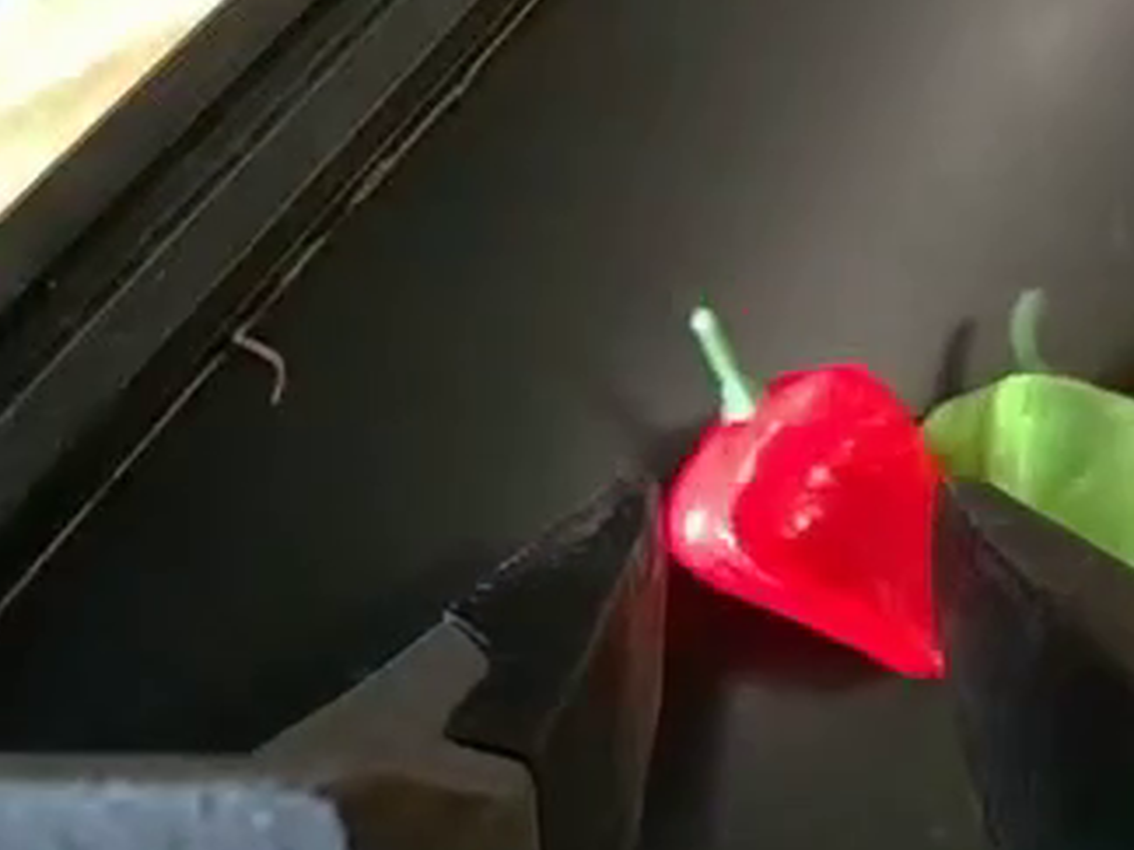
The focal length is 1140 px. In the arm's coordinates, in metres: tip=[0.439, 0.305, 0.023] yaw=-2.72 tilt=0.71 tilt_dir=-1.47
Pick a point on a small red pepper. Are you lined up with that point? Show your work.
Small red pepper: pixel (806, 484)
Where the gripper would land if lowered vertically: (796, 542)
Offset right in the picture: about 0.000 m
Offset up in the picture: about 0.005 m
Picture right, in the arm's axes = (cos(yaw), sin(yaw)) = (cos(-2.72), sin(-2.72)) = (-0.912, -0.409)
Picture up, in the arm's axes = (-sin(yaw), cos(yaw)) = (0.409, -0.912)
Move = offset right * picture right + offset up * picture up = 0.000 * (-0.912, -0.409) + 0.005 * (0.409, -0.912) = (0.002, -0.005) m
New position = tip + move = (0.439, 0.305) + (0.002, -0.005) = (0.441, 0.300) m
Length of the move = sqrt(0.002^2 + (-0.005)^2) = 0.005 m
Lined up (within 0.02 m)? 0.005 < 0.02, so yes
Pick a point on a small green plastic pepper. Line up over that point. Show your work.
Small green plastic pepper: pixel (1069, 445)
Where the gripper would land if lowered vertically: (796, 542)
Offset right in the picture: about 0.033 m
Offset up in the picture: about 0.012 m
Picture right, in the arm's axes = (cos(yaw), sin(yaw)) = (cos(-2.72), sin(-2.72)) = (-0.912, -0.409)
Picture up, in the arm's axes = (-sin(yaw), cos(yaw)) = (0.409, -0.912)
Move = offset right * picture right + offset up * picture up = 0.033 * (-0.912, -0.409) + 0.012 * (0.409, -0.912) = (-0.025, -0.024) m
New position = tip + move = (0.439, 0.305) + (-0.025, -0.024) = (0.414, 0.281) m
Length of the move = sqrt((-0.025)^2 + (-0.024)^2) = 0.035 m
Lined up before moving (within 0.02 m)? 0.035 >= 0.02, so no
